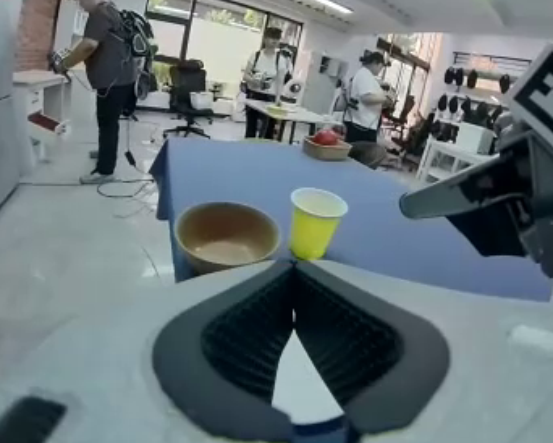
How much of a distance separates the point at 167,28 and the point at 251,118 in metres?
3.390

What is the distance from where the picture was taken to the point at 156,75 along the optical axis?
399.2 cm

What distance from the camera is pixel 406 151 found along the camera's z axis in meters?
3.820

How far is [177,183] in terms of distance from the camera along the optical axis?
1.440 ft

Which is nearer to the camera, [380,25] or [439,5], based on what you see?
[439,5]

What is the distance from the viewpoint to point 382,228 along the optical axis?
1.454 ft

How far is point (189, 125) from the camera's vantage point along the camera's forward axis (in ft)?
10.081

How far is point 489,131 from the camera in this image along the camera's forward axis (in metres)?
1.986

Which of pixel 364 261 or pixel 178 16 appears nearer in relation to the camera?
pixel 364 261

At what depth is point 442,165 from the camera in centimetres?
286.7

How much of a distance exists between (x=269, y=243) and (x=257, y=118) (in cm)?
242.2

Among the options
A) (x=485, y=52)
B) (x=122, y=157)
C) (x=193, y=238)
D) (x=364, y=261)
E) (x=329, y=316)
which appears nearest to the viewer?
(x=329, y=316)

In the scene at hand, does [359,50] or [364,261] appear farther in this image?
[359,50]

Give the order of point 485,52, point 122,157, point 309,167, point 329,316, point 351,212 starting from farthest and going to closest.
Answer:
point 485,52
point 122,157
point 309,167
point 351,212
point 329,316

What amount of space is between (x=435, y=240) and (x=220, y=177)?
0.449m

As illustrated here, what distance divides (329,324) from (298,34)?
19.292 feet

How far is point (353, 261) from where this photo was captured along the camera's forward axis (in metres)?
0.351

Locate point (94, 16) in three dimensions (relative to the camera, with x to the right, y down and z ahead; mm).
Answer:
(-1329, -1286, 1075)

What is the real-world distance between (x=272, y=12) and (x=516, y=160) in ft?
18.712

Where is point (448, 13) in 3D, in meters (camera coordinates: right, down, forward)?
(2.982, -3.281, 2.522)

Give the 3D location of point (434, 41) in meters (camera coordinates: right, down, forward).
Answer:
(3.418, -3.595, 3.589)

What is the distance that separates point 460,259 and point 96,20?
2227 mm

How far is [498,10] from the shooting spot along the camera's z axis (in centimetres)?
172.6
